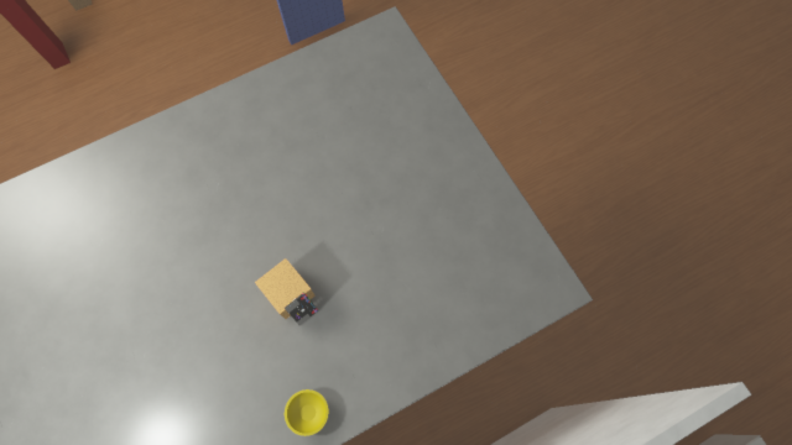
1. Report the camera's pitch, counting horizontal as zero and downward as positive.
Approx. 70°.
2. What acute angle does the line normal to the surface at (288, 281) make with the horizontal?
Approx. 90°.
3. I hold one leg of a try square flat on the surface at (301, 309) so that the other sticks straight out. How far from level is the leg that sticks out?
Approx. 22°.
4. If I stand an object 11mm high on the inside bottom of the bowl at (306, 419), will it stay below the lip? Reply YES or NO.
YES.
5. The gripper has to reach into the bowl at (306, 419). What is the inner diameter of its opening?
Approx. 73mm.
